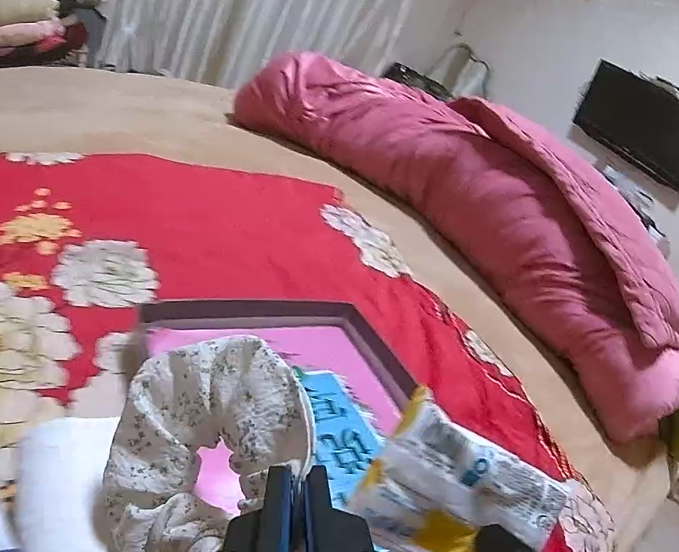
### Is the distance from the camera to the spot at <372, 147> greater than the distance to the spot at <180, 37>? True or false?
false

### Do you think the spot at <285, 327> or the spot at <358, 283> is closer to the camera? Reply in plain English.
The spot at <285, 327>, by the look of it.

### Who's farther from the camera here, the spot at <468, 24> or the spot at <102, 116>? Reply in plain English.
It's the spot at <468, 24>.

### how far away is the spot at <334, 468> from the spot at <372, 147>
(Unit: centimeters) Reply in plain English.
Roughly 84.6 cm in a straight line.

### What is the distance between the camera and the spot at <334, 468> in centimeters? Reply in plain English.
I'd estimate 28.8 cm.

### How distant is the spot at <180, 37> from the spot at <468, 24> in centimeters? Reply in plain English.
216.3 cm or so.

